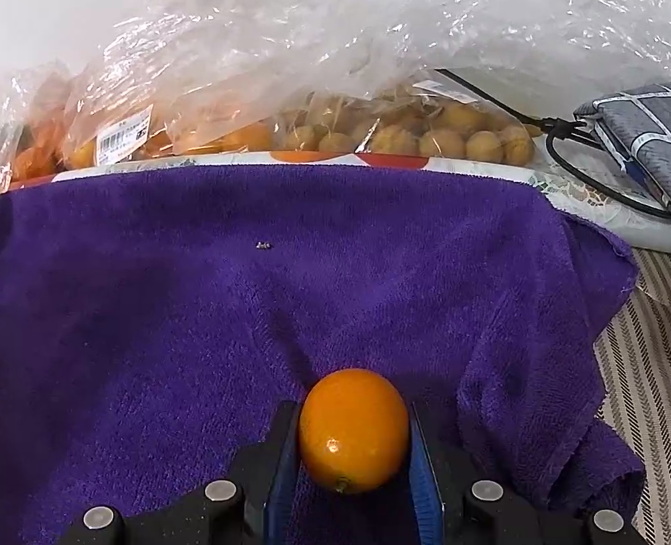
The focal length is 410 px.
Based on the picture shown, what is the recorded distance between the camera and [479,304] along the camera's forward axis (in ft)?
0.469

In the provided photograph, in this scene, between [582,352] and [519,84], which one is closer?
[582,352]

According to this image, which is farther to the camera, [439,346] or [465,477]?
[439,346]

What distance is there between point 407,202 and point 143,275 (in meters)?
0.128

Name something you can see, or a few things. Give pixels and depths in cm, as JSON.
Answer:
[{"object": "larger orange fruit", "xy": [353, 429], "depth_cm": 9.4}]

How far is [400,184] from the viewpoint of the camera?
6.58 inches

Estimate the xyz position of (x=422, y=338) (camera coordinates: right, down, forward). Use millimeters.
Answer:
(31, 23, 140)

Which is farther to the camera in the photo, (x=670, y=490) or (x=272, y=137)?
(x=272, y=137)

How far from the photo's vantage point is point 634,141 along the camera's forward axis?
0.161 m

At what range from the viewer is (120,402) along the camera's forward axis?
0.450 ft

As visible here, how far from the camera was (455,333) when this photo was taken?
13.9cm

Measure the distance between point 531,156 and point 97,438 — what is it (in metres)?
0.261

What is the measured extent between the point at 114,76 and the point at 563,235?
12.27 inches

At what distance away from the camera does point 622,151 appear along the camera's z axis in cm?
18.3

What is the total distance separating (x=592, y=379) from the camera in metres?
0.094

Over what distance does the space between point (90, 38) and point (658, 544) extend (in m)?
0.497

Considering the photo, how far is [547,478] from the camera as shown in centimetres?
8.1

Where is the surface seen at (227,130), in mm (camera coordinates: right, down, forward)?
(-66, -87, 233)
